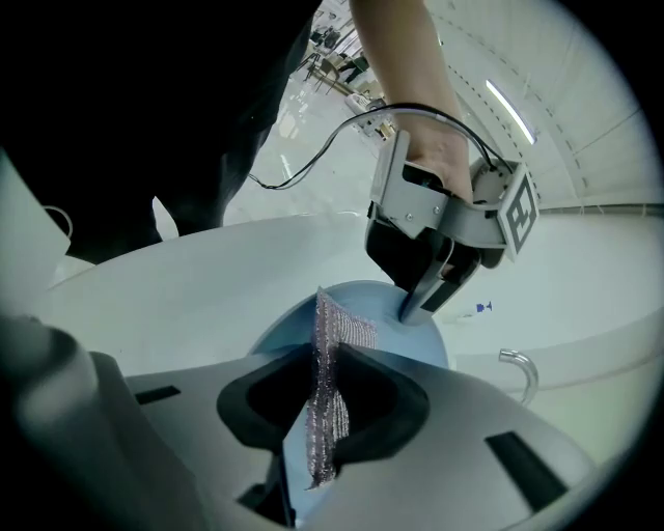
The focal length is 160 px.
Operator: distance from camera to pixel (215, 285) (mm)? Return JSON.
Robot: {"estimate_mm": 188}
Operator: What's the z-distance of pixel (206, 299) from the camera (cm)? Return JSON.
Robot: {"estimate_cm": 17.8}
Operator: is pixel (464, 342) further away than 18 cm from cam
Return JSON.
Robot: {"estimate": true}
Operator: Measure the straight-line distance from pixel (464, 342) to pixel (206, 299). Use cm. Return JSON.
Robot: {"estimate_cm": 70.8}
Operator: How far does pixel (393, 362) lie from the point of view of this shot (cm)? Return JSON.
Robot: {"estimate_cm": 6.9}
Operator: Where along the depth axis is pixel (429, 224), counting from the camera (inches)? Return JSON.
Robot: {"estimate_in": 3.8}
